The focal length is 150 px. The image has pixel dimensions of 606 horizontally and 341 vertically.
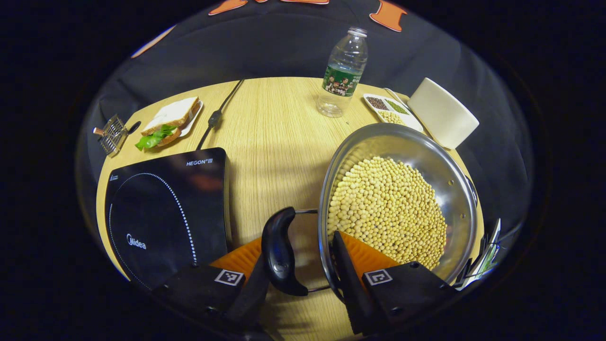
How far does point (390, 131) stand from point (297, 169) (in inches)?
5.04

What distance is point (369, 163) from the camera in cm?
18.0

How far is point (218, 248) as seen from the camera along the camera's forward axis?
0.088 meters

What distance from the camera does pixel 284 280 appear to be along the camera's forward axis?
0.077 meters

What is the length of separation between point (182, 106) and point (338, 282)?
334mm

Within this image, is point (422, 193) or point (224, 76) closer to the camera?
point (422, 193)

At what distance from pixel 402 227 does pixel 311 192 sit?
12.9cm

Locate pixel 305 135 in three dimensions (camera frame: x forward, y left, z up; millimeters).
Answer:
(210, -4, 61)

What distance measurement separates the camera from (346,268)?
0.252ft

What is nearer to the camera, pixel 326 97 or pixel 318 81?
pixel 326 97

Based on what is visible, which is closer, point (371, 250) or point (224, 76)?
point (371, 250)

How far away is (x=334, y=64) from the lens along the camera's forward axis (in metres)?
0.166

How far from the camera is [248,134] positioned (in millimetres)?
198

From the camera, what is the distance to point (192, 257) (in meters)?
0.078

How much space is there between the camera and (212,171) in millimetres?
119

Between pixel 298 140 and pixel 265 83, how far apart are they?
233 mm

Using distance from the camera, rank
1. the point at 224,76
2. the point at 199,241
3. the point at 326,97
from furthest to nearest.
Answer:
1. the point at 224,76
2. the point at 326,97
3. the point at 199,241

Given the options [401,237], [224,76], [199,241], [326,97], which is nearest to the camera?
[199,241]

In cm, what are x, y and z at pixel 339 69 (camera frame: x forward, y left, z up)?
(16.9, -5.5, 17.3)

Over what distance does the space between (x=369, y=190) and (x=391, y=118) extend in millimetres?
200

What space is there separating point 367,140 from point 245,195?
15.1cm

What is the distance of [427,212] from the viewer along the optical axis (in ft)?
0.517

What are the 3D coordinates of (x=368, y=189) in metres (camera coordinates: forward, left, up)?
(0.169, -0.079, -0.022)
